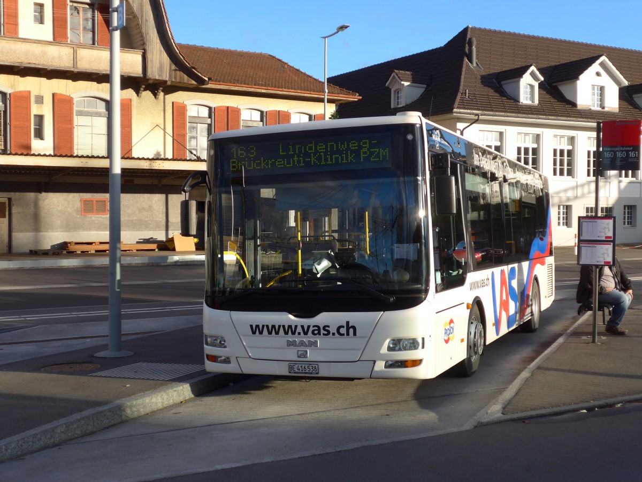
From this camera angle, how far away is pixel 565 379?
26.9ft

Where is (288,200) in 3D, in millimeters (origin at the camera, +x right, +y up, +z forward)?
(-317, 395, 7539)

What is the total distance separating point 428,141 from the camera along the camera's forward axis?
7.46 metres

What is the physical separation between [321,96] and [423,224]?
104 ft

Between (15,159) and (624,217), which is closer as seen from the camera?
(15,159)

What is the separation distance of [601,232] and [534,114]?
33.4m

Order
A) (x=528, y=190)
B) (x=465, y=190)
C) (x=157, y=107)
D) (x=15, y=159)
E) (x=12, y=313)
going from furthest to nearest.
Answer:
1. (x=157, y=107)
2. (x=15, y=159)
3. (x=12, y=313)
4. (x=528, y=190)
5. (x=465, y=190)

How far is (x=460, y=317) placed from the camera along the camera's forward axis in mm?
8250

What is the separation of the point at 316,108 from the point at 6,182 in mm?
14997

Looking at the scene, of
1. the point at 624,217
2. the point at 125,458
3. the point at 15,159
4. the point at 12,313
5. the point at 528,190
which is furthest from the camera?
the point at 624,217

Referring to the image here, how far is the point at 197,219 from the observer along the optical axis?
7969 mm

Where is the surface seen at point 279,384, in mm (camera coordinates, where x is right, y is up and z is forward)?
(-468, -1600, 8711)

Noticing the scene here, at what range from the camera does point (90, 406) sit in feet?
23.0

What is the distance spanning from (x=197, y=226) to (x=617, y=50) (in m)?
50.9

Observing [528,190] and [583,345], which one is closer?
[583,345]

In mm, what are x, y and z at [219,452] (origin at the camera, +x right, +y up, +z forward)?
(-784, -1623, 6016)

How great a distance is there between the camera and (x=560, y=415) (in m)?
6.86

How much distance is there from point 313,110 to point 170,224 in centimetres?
911

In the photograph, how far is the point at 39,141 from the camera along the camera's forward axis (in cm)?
3156

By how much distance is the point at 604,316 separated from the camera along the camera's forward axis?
13047 mm

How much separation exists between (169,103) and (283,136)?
2776 centimetres

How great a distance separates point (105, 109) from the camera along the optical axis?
33.0m

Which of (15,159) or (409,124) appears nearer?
(409,124)
